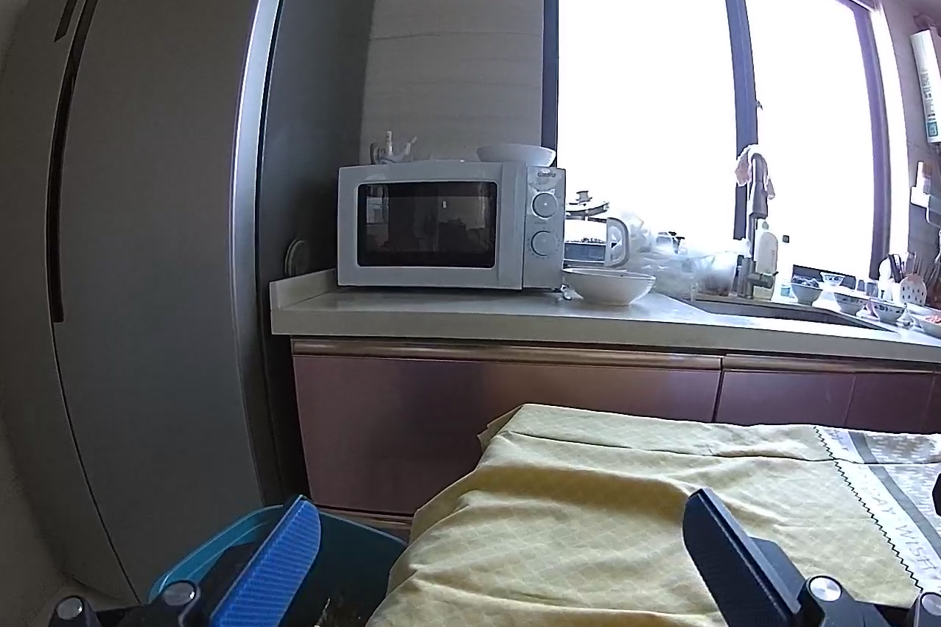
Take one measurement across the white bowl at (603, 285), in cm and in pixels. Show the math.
True size ≈ 16.3 cm
Opposite edges: (564, 280), (648, 291)
Size in pixels = √((648 − 564)² + (291 − 280)²) = 85 px
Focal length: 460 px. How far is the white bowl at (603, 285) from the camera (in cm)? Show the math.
Depth = focal length × true size ÷ size in pixels = 460 × 16.3 ÷ 85 = 88.2 cm
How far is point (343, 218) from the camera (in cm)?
82.6
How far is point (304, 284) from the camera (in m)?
0.768
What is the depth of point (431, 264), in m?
0.856
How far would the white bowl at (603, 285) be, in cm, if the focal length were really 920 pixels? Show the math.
Depth = focal length × true size ÷ size in pixels = 920 × 16.3 ÷ 85 = 176.4 cm
